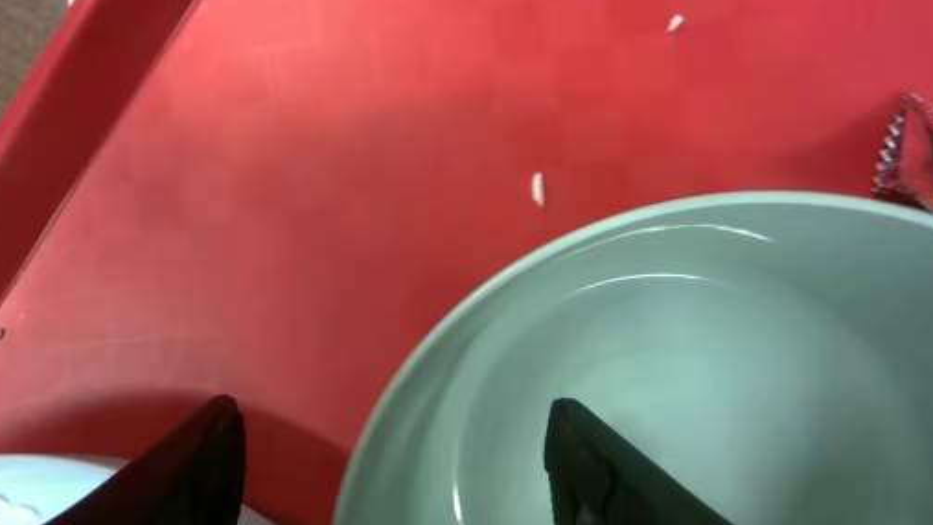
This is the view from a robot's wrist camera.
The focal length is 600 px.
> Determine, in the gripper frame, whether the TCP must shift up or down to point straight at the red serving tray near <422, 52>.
up
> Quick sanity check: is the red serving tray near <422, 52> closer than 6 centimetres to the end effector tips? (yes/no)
no
